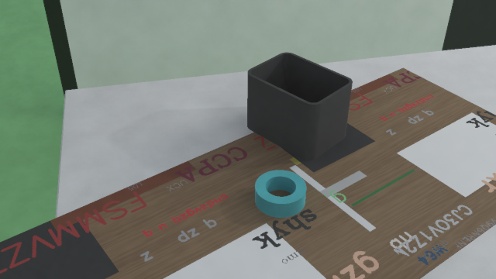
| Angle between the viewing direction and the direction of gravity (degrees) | 54° |
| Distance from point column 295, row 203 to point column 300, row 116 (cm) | 10.5 centimeters |
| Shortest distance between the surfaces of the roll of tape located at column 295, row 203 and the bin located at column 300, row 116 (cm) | 4.8 centimeters |
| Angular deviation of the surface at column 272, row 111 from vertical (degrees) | 0° |
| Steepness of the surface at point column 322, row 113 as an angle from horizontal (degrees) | 90° |
